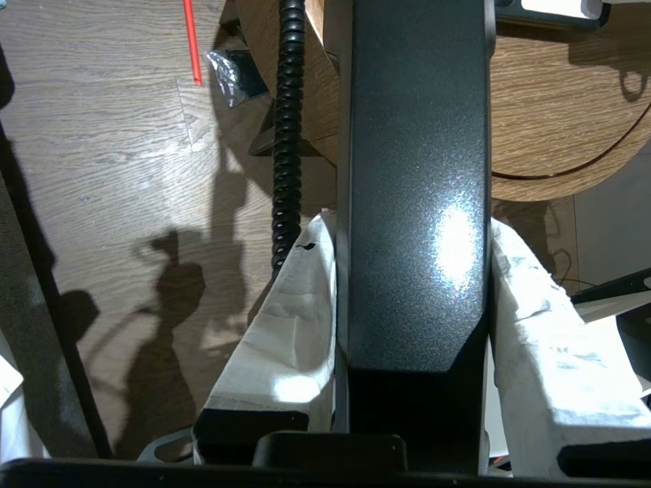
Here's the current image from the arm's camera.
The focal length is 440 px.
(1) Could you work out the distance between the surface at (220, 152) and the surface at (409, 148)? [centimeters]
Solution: 78.7 centimeters
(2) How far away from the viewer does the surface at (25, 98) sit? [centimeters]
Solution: 74.0 centimeters
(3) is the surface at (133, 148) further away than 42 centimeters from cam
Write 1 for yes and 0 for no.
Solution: 1
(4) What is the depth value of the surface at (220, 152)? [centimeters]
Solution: 83.9 centimeters
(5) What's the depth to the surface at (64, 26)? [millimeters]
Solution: 745 millimeters
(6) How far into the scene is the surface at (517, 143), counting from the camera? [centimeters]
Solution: 33.3 centimeters
